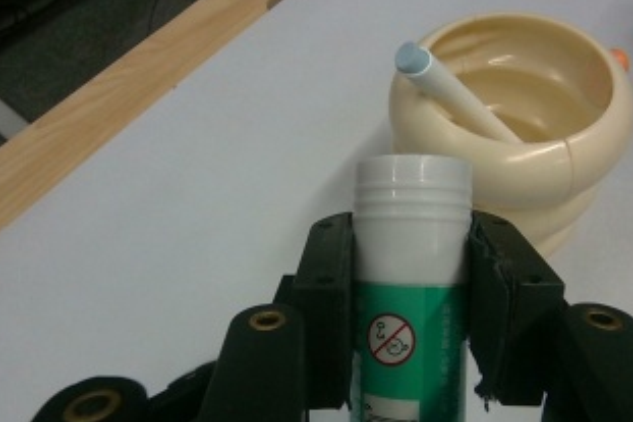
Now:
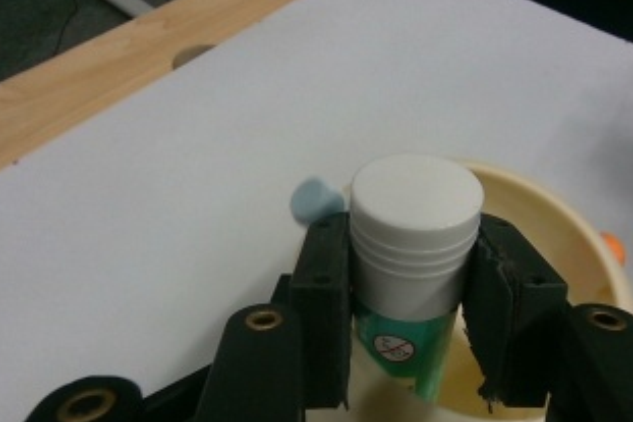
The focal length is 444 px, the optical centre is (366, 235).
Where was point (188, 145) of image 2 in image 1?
[293, 61]
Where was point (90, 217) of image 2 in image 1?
[234, 116]
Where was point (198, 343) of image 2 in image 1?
[322, 189]
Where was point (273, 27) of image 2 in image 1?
out of view
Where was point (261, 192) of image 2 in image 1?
[353, 88]
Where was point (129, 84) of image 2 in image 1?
[238, 26]
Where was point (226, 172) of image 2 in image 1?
[325, 77]
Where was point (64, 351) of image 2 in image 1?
[234, 199]
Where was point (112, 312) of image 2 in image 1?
[261, 174]
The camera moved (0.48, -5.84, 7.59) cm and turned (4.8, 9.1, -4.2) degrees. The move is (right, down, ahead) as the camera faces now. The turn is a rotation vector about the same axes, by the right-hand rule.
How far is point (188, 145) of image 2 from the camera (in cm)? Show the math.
Same point in image 1: (293, 61)
Lens distortion: small
Corrected for the turn = (293, 61) rotated by (-4.8, -9.1, 4.2) degrees = (233, 90)
Parallax in y = 90 - 145 = -55 px
Pixels from centre = 90 - 235 = -145 px
Depth = (focal length * move down - pixels from centre * move ahead) / parallax = (444 * (-5.84) - (-145) * 7.59) / (-55) = (-2592.96 - (-1100.55)) / (-55) = -1492.41 / (-55) = 27.1 cm
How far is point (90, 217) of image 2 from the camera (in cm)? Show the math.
Same point in image 1: (234, 116)
Lens distortion: small
Corrected for the turn = (234, 116) rotated by (-4.8, -9.1, 4.2) degrees = (165, 137)
Parallax in y = 137 - 217 = -80 px
Pixels from centre = 137 - 235 = -98 px
Depth = (focal length * move down - pixels from centre * move ahead) / parallax = (444 * (-5.84) - (-98) * 7.59) / (-80) = (-2592.96 - (-743.82)) / (-80) = -1849.14 / (-80) = 23.1 cm
